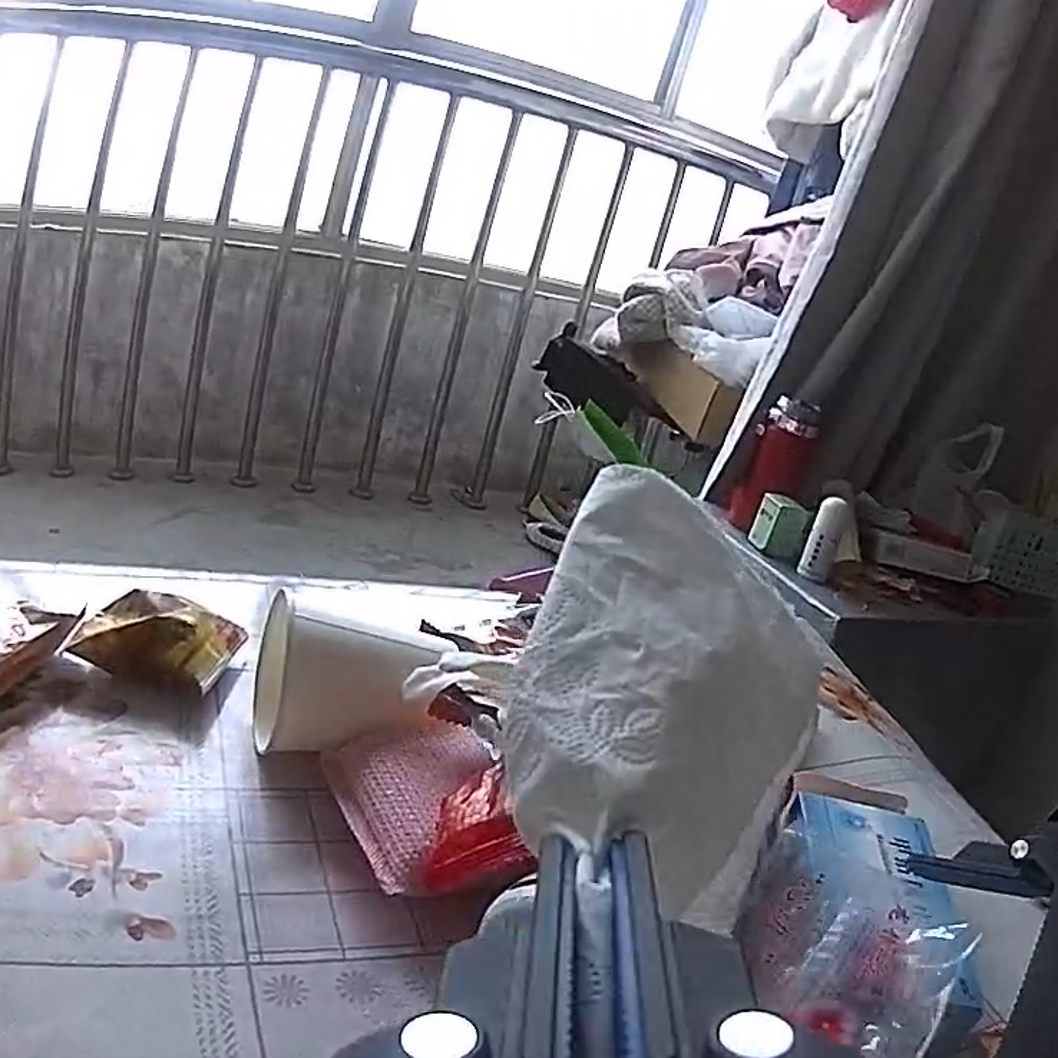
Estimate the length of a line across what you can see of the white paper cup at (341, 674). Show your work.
Physical size ≈ 5.8 cm
Edge pixels: (317, 749), (361, 617)
Apparent size = √((361 − 317)² + (749 − 617)²) = 139 px
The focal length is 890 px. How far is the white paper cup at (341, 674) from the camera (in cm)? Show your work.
Depth = focal length × physical size ÷ apparent size = 890 × 5.8 ÷ 139 = 37.1 cm
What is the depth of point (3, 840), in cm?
27.6
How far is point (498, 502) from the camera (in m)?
2.283
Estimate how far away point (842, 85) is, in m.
1.628
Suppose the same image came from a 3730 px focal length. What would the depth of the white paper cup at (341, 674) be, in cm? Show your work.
Depth = focal length × physical size ÷ apparent size = 3730 × 5.8 ÷ 139 = 155.6 cm
